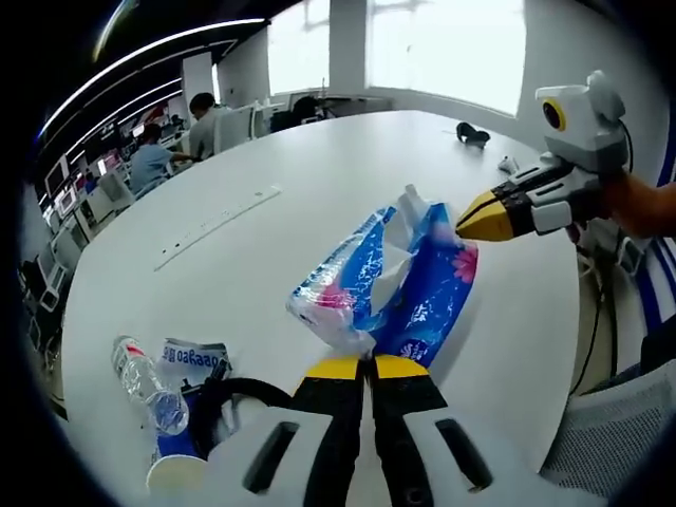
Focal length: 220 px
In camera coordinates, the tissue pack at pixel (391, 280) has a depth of 5 in.
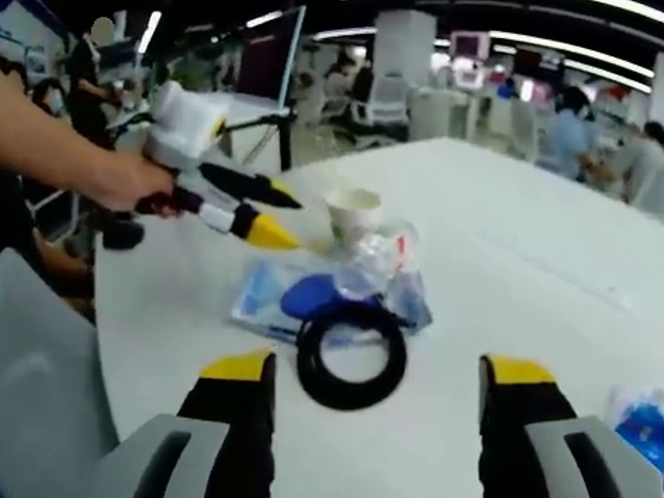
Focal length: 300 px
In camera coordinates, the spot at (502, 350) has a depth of 11 in.
